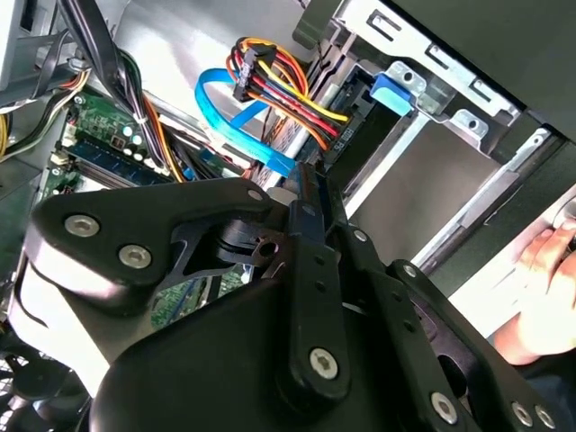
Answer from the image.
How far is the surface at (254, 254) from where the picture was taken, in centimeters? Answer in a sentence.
From the lens, the surface at (254, 254) is about 11.2 cm away.

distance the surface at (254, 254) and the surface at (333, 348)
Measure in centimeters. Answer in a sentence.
A straight line from the surface at (254, 254) to the surface at (333, 348) would be 4.9 cm long.

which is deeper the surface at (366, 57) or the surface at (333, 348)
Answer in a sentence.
Between the surface at (366, 57) and the surface at (333, 348), the object deeper in the scene is the surface at (366, 57).

